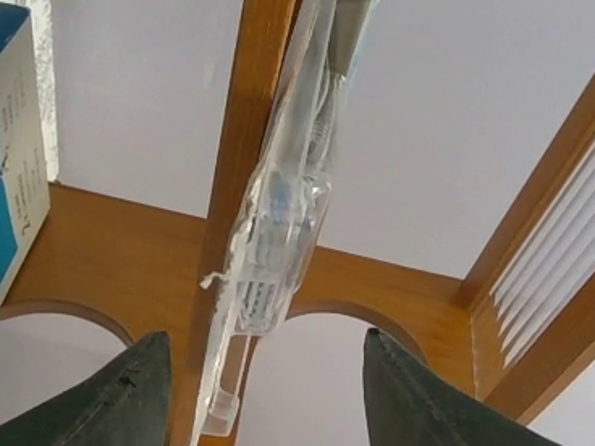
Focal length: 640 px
Question: What is the depth value of the surface at (568, 7)? Answer in mm. Roughly is fine. Just the number.
Answer: 388

Question: What is the depth value of the surface at (414, 49)? Answer in mm. Roughly is fine. Just the number.
Answer: 414

Question: What is the depth value of the surface at (20, 18)? Answer in mm. Roughly is fine. Just the number.
Answer: 249

Question: What is the depth value of the surface at (555, 52)? Answer in mm. Roughly is fine. Just the number.
Answer: 406

Question: What is the depth value of the surface at (482, 273)? Answer in mm. Roughly is fine. Just the number.
Answer: 344

